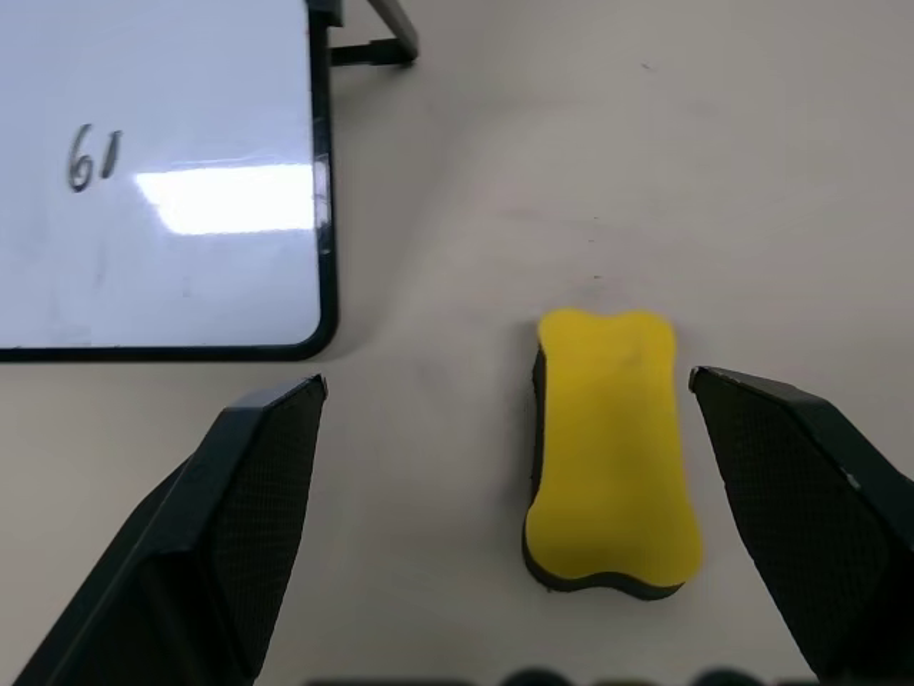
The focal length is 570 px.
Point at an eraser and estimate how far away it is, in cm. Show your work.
Pixel: (611, 446)
Opposite edges: (610, 588), (621, 313)
Size in the image = sqrt((621 - 610)^2 + (588 - 313)^2) = 275 px
Actual size: about 6.8 cm
Distance = focal length * actual size / size in the image = 570 * 6.8 / 275 = 14.1 cm
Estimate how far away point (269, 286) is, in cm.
15.9
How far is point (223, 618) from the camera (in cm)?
6.3
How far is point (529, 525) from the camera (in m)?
0.130
